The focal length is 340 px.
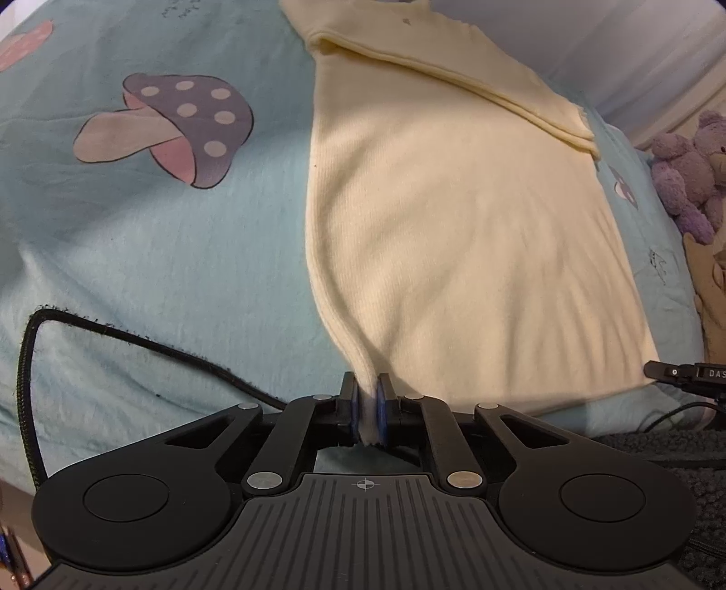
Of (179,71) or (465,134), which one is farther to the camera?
(465,134)

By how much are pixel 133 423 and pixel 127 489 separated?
0.101 metres

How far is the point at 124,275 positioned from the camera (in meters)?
0.148

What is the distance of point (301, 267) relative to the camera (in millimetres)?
185

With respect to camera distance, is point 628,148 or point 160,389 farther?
point 628,148

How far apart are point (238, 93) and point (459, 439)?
0.266 m

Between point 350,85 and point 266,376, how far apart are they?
9.37 inches

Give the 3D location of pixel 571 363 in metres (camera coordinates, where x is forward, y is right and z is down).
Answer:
(0.228, 0.163, 0.050)

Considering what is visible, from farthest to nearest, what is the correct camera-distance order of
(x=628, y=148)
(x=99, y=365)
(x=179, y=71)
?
(x=628, y=148), (x=179, y=71), (x=99, y=365)

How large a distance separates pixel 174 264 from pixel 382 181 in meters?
0.142

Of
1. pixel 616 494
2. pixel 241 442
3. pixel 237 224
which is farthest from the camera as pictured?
pixel 237 224

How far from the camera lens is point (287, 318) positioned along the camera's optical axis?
17.3 centimetres

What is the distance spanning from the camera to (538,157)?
314 millimetres

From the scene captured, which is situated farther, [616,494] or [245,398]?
[245,398]

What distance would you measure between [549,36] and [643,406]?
72.4cm

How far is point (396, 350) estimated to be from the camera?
18.2 centimetres

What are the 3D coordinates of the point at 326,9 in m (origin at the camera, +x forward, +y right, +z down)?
(0.263, -0.041, -0.312)

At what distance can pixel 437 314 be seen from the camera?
0.199 meters

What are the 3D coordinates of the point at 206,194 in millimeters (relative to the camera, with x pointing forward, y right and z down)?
(180, -95, -63)

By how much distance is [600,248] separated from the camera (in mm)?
300

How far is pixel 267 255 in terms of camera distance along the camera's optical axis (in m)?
0.181

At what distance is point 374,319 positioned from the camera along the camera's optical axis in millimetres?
182

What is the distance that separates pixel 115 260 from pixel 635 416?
1.475 ft
